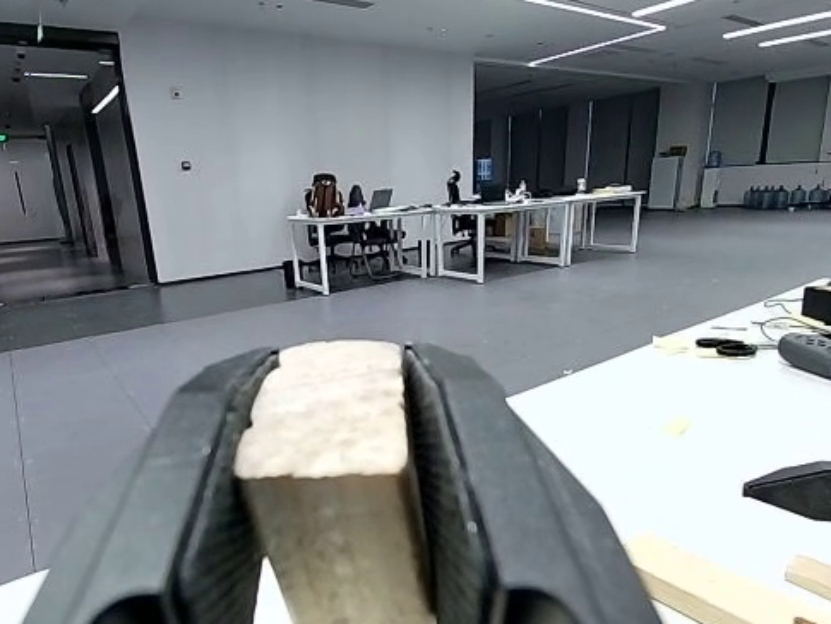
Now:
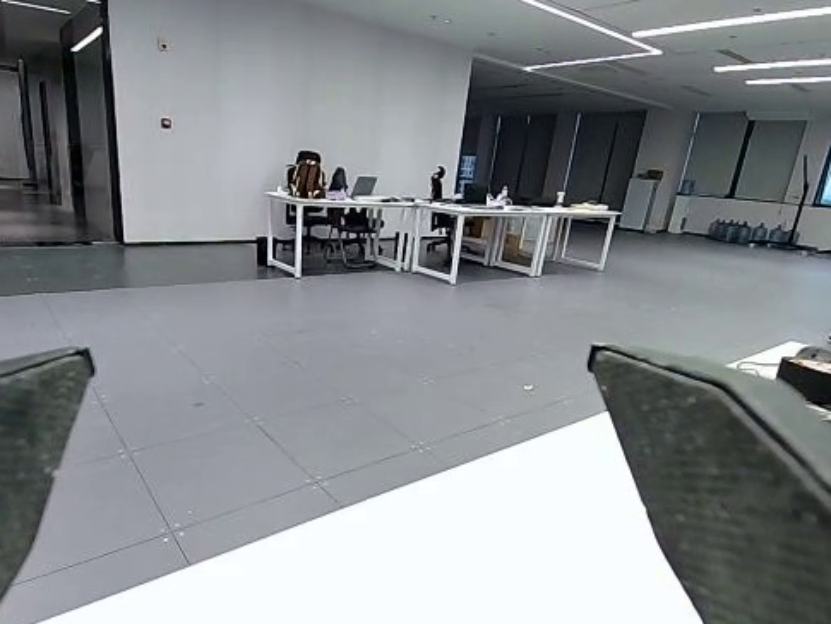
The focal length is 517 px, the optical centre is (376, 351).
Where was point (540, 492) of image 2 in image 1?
[569, 425]
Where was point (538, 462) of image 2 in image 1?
[567, 401]
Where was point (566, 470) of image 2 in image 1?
[595, 405]
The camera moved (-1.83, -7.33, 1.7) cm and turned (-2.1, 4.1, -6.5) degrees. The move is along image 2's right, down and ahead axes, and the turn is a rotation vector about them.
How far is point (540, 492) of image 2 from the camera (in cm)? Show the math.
Same point in image 1: (569, 425)
Lens distortion: small
Corrected for the turn = (569, 425) rotated by (2.1, -4.1, 6.5) degrees = (519, 423)
Disparity in y = 423 - 492 = -69 px
Pixels from centre = 423 - 351 = 72 px
Depth = (focal length × move down - pixels from centre × move ahead) / disparity = (517 × (-7.33) - 72 × 1.7) / (-69) = (-3789.61 - 122.4) / (-69) = -3912.01 / (-69) = 56.7 cm
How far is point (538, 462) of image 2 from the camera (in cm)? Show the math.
Same point in image 1: (567, 401)
Lens distortion: small
Corrected for the turn = (567, 401) rotated by (2.1, -4.1, 6.5) degrees = (520, 400)
Disparity in y = 400 - 462 = -62 px
Pixels from centre = 400 - 351 = 49 px
Depth = (focal length × move down - pixels from centre × move ahead) / disparity = (517 × (-7.33) - 49 × 1.7) / (-62) = (-3789.61 - 83.3) / (-62) = -3872.91 / (-62) = 62.5 cm
